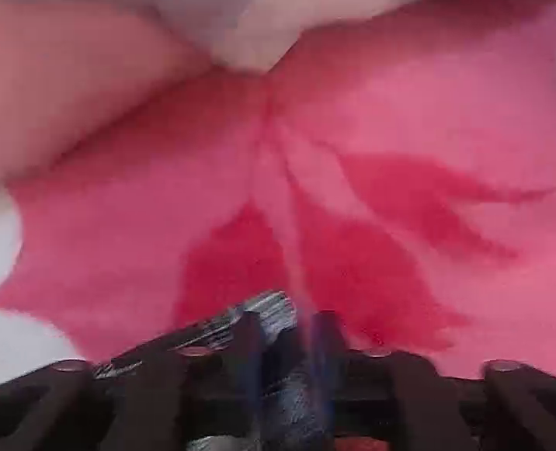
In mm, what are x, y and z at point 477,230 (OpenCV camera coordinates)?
(65, 2, 183)

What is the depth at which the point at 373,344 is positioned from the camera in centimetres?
16.0

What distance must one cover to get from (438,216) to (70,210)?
141 millimetres

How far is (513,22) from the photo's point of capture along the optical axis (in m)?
0.272

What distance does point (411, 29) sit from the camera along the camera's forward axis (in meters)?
0.277

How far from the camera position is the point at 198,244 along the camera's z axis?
201 millimetres

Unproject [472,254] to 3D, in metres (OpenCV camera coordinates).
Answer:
(0.061, 0.010, 0.177)

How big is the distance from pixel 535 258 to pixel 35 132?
19.7 cm

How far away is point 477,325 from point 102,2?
0.179m

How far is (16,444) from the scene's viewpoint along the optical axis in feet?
0.213

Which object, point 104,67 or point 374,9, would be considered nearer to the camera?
point 104,67

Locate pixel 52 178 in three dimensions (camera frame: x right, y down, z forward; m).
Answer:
(-0.098, -0.020, 0.239)

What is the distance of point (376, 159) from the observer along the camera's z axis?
0.711ft

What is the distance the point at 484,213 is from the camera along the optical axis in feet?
0.617

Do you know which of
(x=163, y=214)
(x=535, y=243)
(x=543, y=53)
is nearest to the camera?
(x=535, y=243)

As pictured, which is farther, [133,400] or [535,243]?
[535,243]

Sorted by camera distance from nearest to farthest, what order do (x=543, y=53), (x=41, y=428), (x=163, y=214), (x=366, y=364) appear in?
(x=41, y=428)
(x=366, y=364)
(x=163, y=214)
(x=543, y=53)

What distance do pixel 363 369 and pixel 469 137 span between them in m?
0.146

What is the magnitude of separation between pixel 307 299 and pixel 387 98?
0.108m

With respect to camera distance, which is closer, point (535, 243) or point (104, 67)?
point (535, 243)

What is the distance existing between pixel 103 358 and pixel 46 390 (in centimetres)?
9.4

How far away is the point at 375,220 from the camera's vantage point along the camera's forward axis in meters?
0.195

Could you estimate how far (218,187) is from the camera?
220 millimetres
